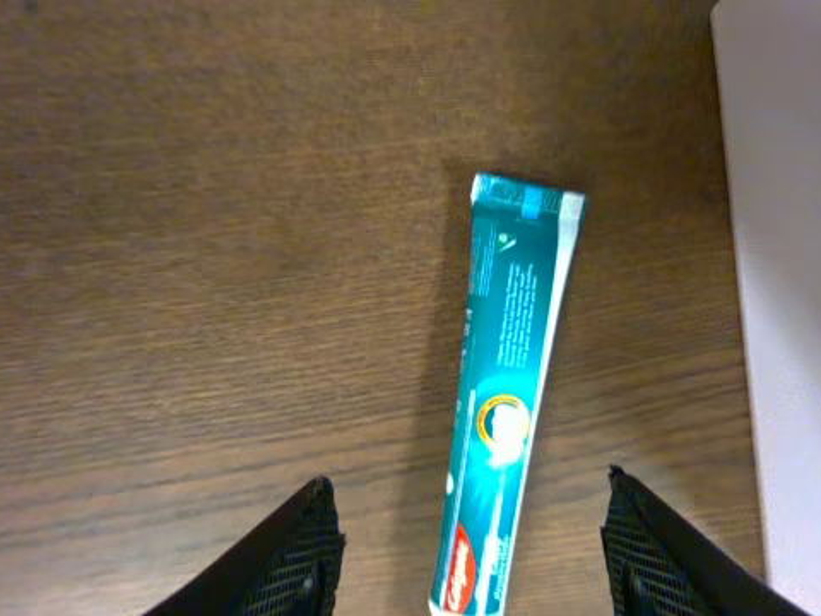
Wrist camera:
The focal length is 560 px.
Prompt: How much should the hand move in the plane perpendicular to the gripper's axis to point right at the teal toothpaste tube located at (x=527, y=216)? I need it in inches. Round it. Answer in JSON. Use signs: + is right and down.
Response: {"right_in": 1, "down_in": -1}

Prompt: What's the range from the camera to the teal toothpaste tube located at (x=527, y=216)? I need it in inches. Round it. Answer in JSON.
Response: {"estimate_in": 6}

